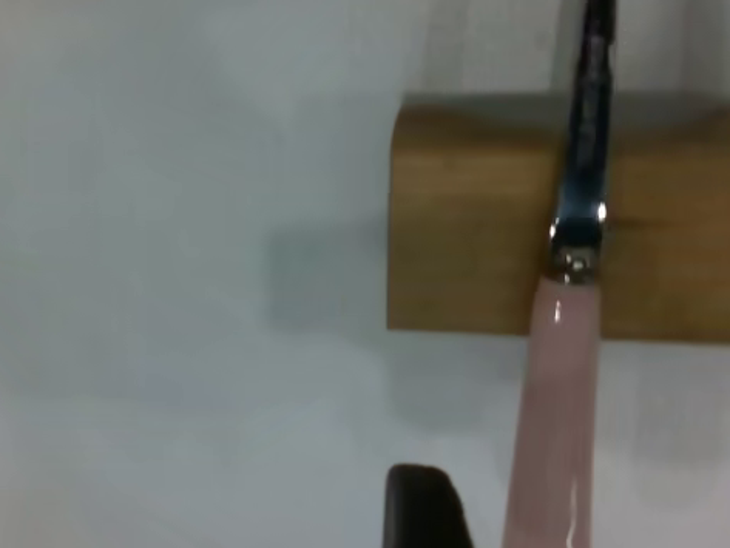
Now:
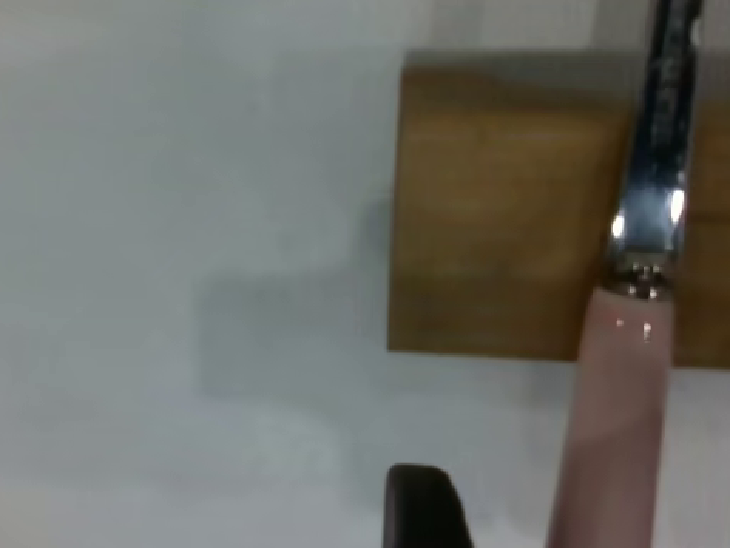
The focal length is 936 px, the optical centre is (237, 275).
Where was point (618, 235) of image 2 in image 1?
[553, 235]
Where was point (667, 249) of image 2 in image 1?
[591, 246]
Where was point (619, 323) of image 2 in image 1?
[556, 304]
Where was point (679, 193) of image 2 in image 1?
[601, 203]
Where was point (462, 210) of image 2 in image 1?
[440, 219]
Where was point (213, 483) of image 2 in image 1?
[253, 449]
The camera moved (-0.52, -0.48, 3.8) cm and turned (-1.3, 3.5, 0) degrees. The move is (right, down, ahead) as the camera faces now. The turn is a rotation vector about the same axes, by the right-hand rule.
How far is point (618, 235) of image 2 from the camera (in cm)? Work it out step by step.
Same point in image 1: (553, 235)
Lens distortion: small
Without the rotation = (553, 235) rotated by (1.3, -3.5, 0) degrees = (491, 215)
Shift in x = 491 − 618 = -127 px
Pixels from centre = 491 − 237 = 254 px
Depth = (focal length × move right − pixels from centre × move ahead) ÷ shift = (936 × (-0.52) − 254 × 3.8) ÷ (-127) = (-486.72 − 965.2) ÷ (-127) = -1451.92 ÷ (-127) = 11.4 cm
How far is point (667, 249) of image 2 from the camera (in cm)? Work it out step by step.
Same point in image 1: (591, 246)
Lens distortion: small
Without the rotation = (591, 246) rotated by (1.3, -3.5, 0) degrees = (527, 226)
Shift in x = 527 − 667 = -140 px
Pixels from centre = 527 − 237 = 290 px
Depth = (focal length × move right − pixels from centre × move ahead) ÷ shift = (936 × (-0.52) − 290 × 3.8) ÷ (-140) = (-486.72 − 1102) ÷ (-140) = -1588.72 ÷ (-140) = 11.3 cm
